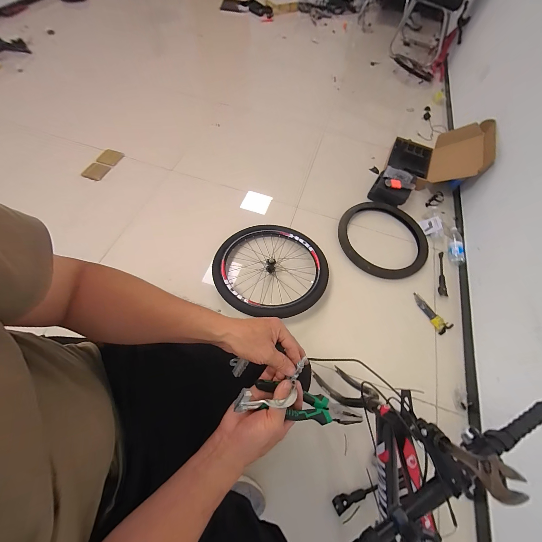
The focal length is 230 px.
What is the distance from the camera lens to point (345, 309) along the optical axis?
105.5cm

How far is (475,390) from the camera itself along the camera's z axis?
3.107ft

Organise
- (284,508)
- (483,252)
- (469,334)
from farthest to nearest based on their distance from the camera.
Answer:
(483,252) → (469,334) → (284,508)

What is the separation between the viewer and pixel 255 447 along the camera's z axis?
12.73 inches

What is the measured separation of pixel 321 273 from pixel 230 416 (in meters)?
0.798

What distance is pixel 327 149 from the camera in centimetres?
177.9

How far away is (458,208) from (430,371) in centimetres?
103.5

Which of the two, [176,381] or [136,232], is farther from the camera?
[136,232]

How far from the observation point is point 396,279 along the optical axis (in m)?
1.168

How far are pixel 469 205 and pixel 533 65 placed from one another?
80.4 centimetres

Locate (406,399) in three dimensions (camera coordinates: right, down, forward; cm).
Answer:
(28.7, 27.2, 49.8)

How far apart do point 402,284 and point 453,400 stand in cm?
50.6

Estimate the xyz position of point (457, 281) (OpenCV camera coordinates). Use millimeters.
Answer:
(928, 53, 1166)

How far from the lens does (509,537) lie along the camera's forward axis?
0.735 metres

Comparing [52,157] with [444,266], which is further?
[52,157]

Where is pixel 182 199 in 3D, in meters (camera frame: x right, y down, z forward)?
(-0.548, -0.444, 1.452)

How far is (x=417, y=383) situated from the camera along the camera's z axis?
0.959 metres

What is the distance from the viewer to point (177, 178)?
4.724 feet

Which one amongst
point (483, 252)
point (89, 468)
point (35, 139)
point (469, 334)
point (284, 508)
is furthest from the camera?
point (35, 139)

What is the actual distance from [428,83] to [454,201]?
1239 millimetres

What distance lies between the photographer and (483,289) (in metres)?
1.093

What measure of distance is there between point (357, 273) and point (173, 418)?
98.2 centimetres

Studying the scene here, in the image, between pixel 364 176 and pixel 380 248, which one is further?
pixel 364 176
